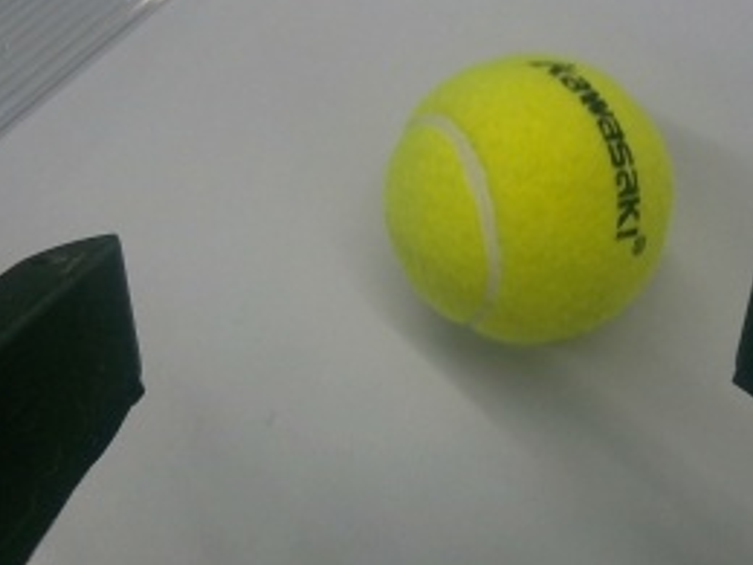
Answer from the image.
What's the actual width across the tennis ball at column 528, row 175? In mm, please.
~60 mm
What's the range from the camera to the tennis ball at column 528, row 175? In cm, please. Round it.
~12 cm
